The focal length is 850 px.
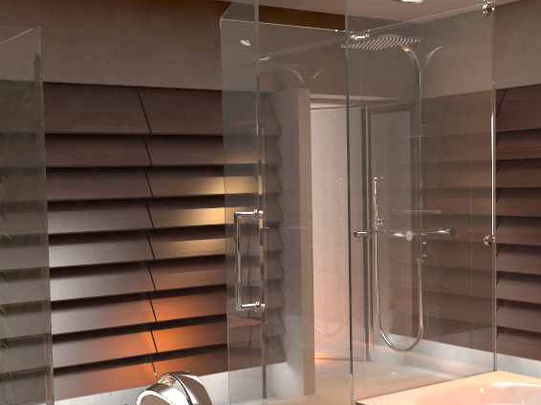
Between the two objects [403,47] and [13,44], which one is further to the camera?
[403,47]

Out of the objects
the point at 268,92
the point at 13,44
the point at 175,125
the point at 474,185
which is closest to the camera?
the point at 13,44

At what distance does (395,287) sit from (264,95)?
1.26 meters

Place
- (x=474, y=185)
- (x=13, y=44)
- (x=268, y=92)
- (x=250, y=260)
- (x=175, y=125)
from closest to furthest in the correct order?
(x=13, y=44), (x=250, y=260), (x=474, y=185), (x=268, y=92), (x=175, y=125)

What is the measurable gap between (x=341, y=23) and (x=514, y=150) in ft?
4.83

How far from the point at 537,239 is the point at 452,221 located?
203 cm

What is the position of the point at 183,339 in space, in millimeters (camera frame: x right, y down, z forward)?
(-544, 853, 5219)

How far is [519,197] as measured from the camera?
19.0 ft

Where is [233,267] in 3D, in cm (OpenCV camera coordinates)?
(-17, 31, 394)

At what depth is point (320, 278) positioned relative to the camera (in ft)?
14.8

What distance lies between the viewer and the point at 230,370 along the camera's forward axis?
162 inches

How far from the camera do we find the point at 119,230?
194 inches

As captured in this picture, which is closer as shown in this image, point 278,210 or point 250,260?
point 250,260

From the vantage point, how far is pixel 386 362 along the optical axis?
359cm

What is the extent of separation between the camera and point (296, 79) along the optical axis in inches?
174

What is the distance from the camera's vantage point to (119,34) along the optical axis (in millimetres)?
5005

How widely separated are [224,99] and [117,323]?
1616 millimetres

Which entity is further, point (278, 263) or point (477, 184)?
point (278, 263)

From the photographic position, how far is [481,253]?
155 inches

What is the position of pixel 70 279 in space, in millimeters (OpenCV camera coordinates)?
(-1151, 442, 4797)

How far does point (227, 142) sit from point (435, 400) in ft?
4.93

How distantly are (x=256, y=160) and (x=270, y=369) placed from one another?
4.69 feet

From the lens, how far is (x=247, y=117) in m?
3.50
